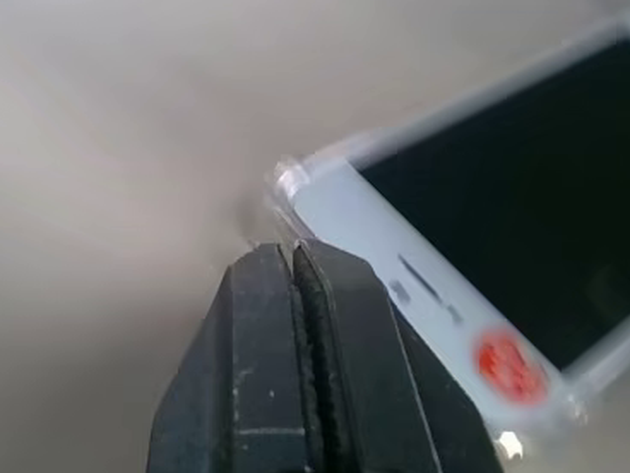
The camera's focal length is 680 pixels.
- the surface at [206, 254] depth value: 0.118 meters
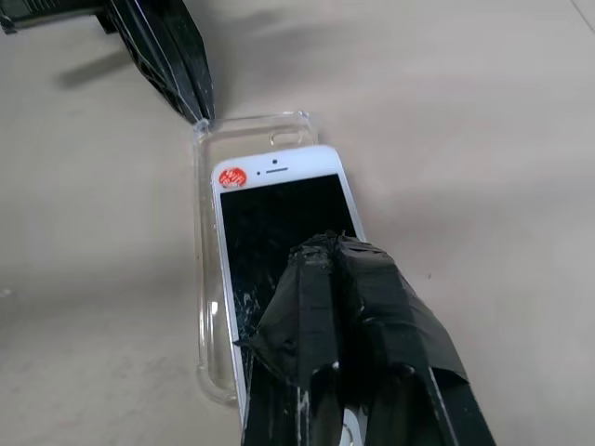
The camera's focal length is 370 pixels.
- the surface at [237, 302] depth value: 0.135 meters
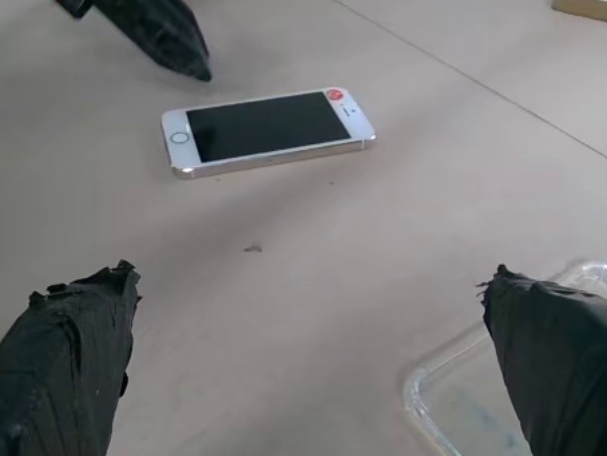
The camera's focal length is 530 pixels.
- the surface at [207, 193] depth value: 0.268 meters
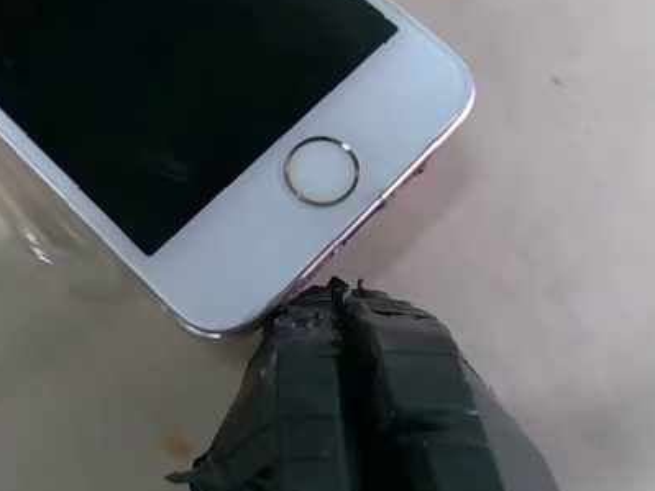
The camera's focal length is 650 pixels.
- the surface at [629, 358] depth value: 0.108 meters
